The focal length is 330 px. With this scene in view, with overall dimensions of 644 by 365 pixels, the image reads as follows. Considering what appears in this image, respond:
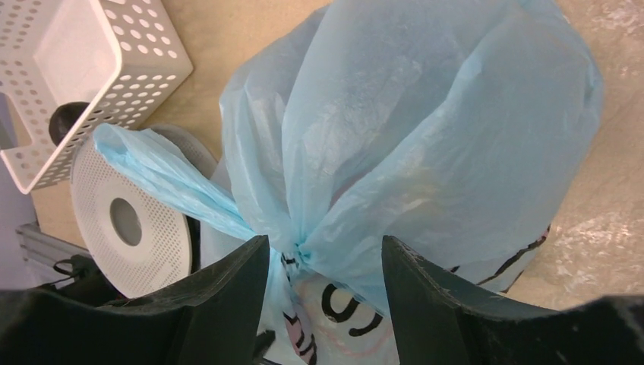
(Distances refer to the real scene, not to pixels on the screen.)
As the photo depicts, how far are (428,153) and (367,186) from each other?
29 millimetres

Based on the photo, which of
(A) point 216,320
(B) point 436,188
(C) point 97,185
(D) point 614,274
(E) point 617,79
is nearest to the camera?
(A) point 216,320

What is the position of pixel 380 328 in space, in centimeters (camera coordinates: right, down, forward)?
(2.9, 7.7, 18.0)

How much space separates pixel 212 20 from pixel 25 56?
344mm

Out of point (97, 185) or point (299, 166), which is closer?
point (299, 166)

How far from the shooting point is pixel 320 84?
0.154 m

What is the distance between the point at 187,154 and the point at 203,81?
8.2cm

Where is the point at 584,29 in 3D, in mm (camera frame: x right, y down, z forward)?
(150, -92, 191)

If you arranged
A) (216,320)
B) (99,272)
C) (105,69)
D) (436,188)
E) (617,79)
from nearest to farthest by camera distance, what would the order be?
(216,320)
(436,188)
(617,79)
(105,69)
(99,272)

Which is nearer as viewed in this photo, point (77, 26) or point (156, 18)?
point (156, 18)

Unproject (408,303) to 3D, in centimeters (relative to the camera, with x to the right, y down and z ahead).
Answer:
(2.3, 3.4, 9.5)

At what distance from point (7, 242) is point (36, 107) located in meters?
0.351

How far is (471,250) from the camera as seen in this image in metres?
0.150

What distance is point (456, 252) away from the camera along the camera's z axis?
5.89 inches

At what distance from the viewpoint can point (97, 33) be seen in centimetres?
39.2

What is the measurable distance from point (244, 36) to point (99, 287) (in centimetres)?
43.3

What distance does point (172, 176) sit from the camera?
0.213 metres

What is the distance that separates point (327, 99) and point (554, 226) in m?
0.183

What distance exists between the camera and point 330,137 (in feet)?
0.486

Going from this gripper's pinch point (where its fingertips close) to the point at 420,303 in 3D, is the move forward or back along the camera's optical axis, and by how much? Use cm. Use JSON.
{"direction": "back", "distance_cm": 6.4}

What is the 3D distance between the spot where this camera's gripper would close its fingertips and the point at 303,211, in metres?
0.018

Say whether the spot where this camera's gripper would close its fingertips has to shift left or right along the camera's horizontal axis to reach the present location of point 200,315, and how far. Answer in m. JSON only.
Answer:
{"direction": "left", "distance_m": 0.024}

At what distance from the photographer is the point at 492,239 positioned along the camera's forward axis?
0.149 meters

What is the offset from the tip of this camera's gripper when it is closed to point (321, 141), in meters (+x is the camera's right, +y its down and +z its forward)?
(-0.001, -0.047, 0.000)

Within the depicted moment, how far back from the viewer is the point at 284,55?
0.595 ft

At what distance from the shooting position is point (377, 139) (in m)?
0.147

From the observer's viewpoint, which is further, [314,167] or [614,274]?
[614,274]
